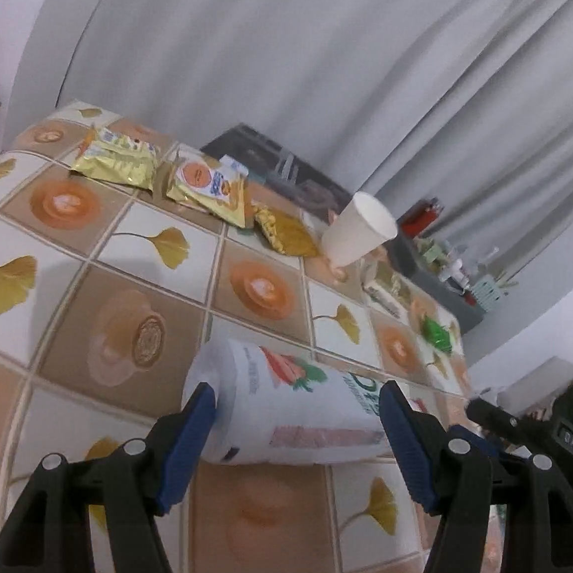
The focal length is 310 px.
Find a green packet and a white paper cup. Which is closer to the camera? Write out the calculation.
Green packet: pixel (436, 334), depth ≈ 44.0 cm
White paper cup: pixel (364, 224), depth ≈ 33.6 cm
Comparison: 33.6 < 44.0
Closer to the camera: white paper cup
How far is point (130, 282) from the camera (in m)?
0.195
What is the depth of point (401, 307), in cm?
40.5
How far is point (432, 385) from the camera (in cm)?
37.3
